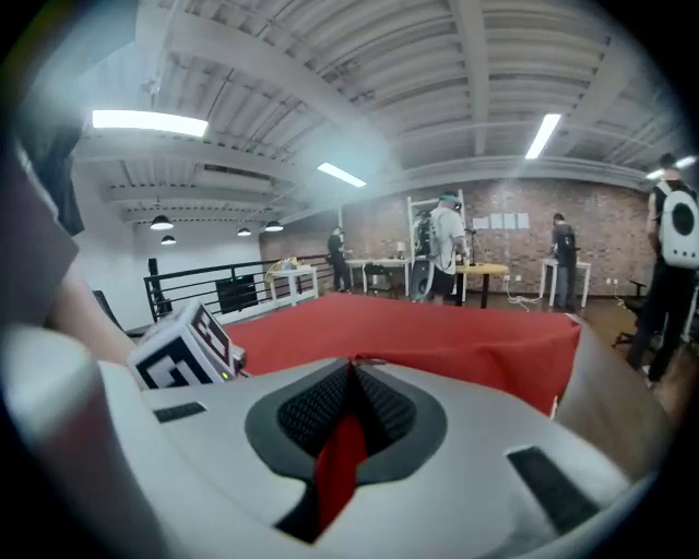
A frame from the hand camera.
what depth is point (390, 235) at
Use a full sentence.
From where the picture was taken, point (390, 235) is about 395 centimeters away.

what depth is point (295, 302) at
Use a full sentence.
From where the picture was taken, point (295, 302) is about 268 centimeters away.

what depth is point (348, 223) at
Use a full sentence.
From where the picture was taken, point (348, 223) is about 460 centimeters away.

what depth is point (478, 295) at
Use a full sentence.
From where the picture was taken, point (478, 295) is about 285 centimeters away.

